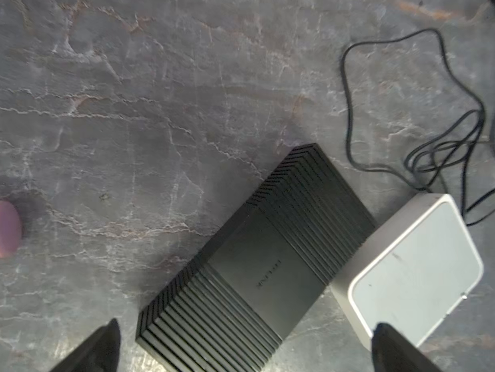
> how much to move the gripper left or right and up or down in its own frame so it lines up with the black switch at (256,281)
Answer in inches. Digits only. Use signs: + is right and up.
(0.5, -1.0)
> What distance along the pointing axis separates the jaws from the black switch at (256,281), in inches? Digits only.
2.1
